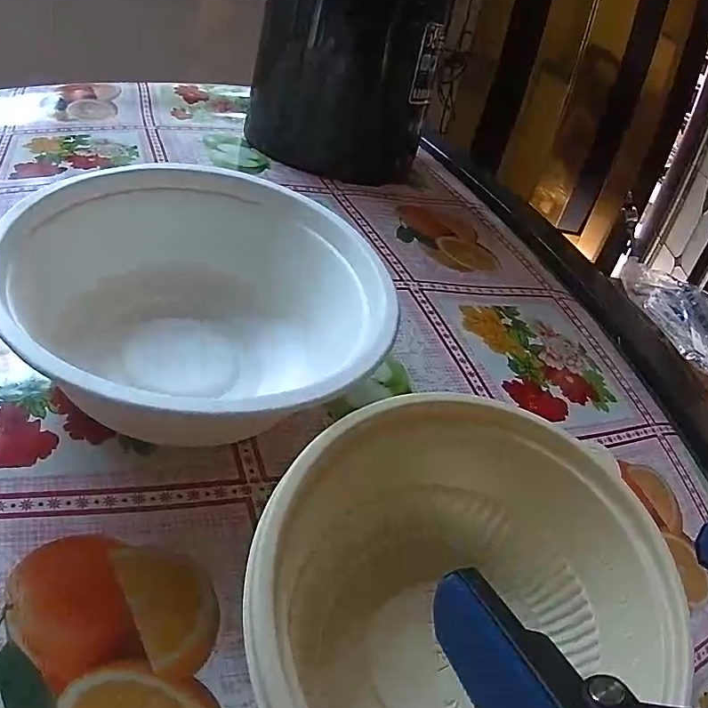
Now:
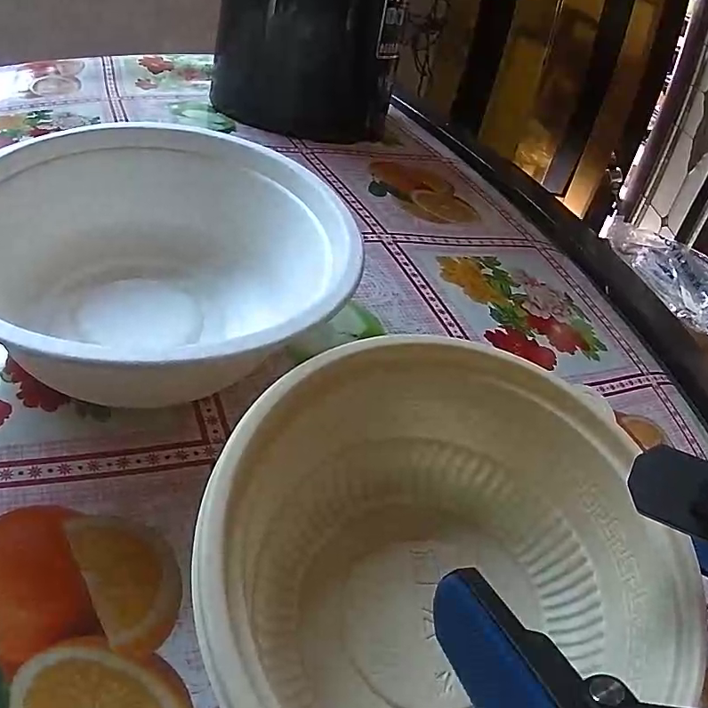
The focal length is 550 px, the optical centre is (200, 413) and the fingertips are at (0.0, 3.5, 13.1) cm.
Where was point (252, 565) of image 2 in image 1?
[289, 600]
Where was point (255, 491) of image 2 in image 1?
[297, 533]
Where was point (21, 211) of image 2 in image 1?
[70, 246]
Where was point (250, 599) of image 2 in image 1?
[288, 630]
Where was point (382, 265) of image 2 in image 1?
[409, 313]
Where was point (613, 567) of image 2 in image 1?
[611, 610]
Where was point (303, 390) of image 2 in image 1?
[343, 442]
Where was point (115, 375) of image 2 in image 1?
[161, 417]
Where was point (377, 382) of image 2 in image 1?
[408, 435]
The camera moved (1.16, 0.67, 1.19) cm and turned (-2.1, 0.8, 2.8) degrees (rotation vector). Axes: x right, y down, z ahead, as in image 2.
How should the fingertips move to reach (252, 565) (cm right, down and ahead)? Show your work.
Match in image 1: (289, 600)
Lens distortion: too large to triangulate
Estimated depth ≈ 12.1 cm
Right of the camera = (x − centre x) × depth / focal length = (252 − 200) × 12.1 / 550 = 1.1 cm
Down from the camera = (y − centre y) × depth / focal length = (565 − 413) × 12.1 / 550 = 3.3 cm
Offset = (right, down, depth) − fingertips = (1.1, 3.3, 12.1) − (0.0, 3.5, 13.1) = (1.1, -0.2, -1.0) cm
Between the fingers? yes
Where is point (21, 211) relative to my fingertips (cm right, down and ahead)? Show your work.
Match in image 1: (70, 246)
Lens distortion: too large to triangulate
Estimated depth ≈ 20.2 cm
Right of the camera ≈ -7.2 cm
Down from the camera ≈ -8.1 cm
Offset = (right, down, depth) − fingertips = (-7.2, -8.1, 20.2) − (0.0, 3.5, 13.1) = (-7.2, -11.6, 7.1) cm
Between the fingers? no
